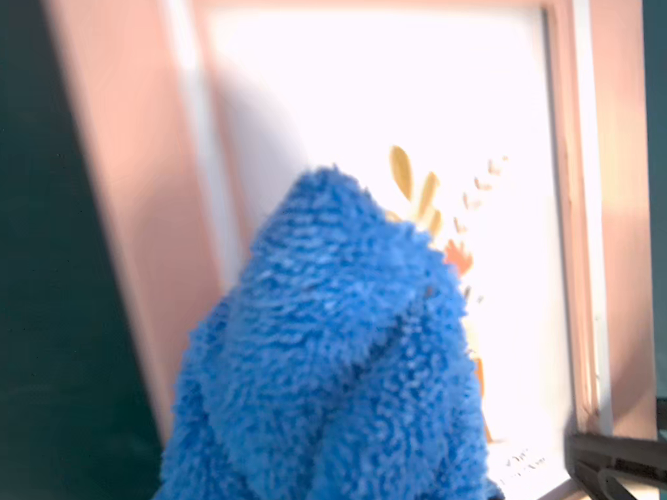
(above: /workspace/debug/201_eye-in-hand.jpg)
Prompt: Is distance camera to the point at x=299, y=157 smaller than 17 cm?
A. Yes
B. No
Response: A

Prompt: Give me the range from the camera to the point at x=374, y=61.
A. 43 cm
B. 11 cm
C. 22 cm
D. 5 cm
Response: B

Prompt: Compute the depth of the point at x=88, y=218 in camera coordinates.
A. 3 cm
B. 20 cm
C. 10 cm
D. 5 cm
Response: C

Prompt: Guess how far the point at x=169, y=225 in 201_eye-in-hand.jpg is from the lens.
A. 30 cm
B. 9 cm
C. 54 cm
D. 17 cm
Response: B

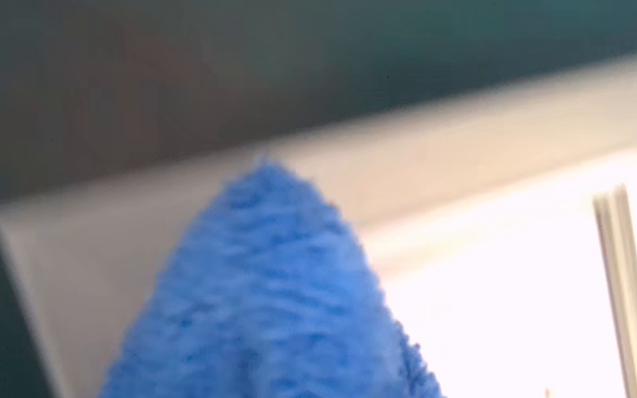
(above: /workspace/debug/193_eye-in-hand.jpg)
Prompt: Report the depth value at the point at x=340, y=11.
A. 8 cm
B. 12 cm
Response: B

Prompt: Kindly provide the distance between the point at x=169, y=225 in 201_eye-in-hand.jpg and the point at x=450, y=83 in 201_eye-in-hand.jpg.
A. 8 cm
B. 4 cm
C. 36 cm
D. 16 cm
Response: A

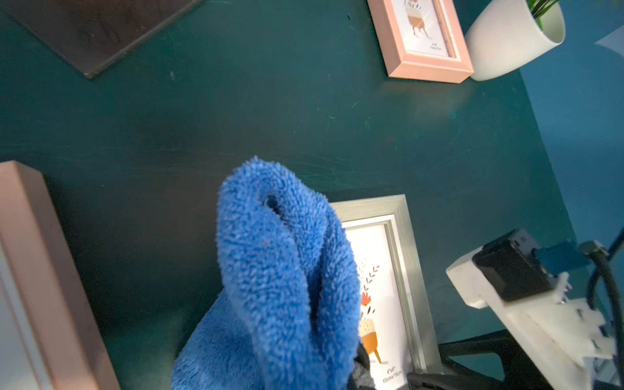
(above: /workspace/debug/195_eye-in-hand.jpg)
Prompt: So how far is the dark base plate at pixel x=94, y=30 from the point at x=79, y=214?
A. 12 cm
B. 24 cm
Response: A

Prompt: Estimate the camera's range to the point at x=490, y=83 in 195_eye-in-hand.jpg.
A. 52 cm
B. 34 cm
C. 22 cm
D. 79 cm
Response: B

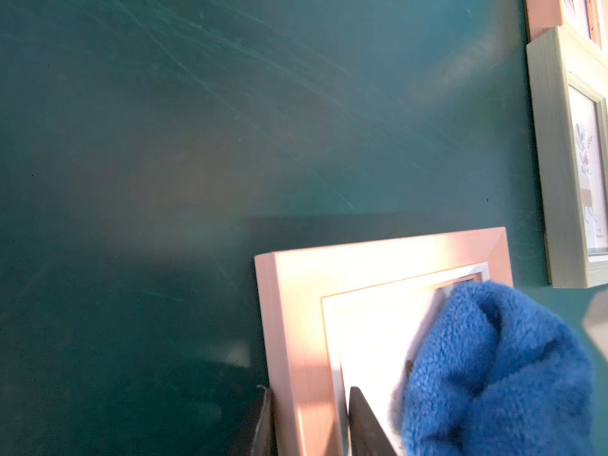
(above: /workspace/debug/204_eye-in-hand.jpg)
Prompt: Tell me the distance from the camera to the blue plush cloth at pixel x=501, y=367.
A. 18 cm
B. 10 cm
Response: B

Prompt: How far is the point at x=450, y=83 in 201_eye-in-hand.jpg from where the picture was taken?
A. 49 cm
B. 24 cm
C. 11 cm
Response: C

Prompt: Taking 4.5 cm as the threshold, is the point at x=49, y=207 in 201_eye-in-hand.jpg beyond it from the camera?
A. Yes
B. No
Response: A

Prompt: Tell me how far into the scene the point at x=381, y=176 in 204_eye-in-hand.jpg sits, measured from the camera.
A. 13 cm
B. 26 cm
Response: A

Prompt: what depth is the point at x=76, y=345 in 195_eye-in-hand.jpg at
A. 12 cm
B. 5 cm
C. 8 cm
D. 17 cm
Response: A

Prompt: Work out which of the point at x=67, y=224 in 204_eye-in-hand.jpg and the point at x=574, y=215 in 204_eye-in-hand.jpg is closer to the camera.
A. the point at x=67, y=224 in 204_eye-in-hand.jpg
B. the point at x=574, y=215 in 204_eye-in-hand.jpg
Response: A

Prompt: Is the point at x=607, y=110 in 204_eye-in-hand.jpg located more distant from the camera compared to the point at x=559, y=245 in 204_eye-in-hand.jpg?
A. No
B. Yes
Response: B

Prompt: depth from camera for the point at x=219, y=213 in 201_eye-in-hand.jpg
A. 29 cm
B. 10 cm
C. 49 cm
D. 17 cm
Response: B

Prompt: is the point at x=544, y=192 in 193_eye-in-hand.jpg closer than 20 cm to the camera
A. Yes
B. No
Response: A

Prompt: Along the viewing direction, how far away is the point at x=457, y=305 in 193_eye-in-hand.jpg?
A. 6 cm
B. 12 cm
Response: B

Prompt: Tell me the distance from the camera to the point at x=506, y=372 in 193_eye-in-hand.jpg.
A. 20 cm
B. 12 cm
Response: B

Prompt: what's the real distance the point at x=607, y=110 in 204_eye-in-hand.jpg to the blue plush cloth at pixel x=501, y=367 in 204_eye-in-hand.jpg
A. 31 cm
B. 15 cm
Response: A

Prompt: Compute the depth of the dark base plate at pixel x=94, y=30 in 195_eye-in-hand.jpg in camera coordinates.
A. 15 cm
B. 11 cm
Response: A

